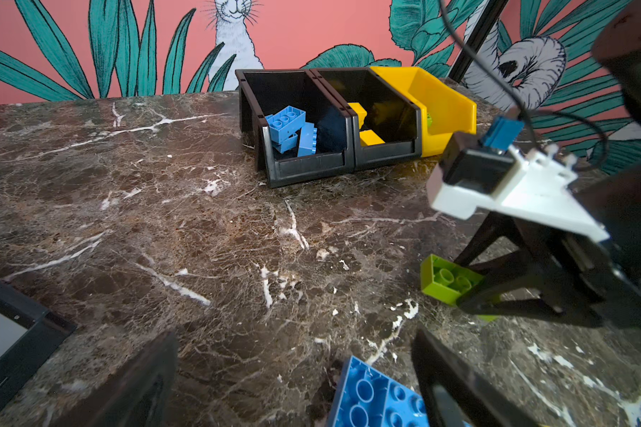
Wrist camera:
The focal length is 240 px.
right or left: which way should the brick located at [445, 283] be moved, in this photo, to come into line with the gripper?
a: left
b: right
a

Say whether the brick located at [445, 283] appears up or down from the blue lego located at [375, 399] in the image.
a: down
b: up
b

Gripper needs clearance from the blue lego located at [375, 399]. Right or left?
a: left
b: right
a

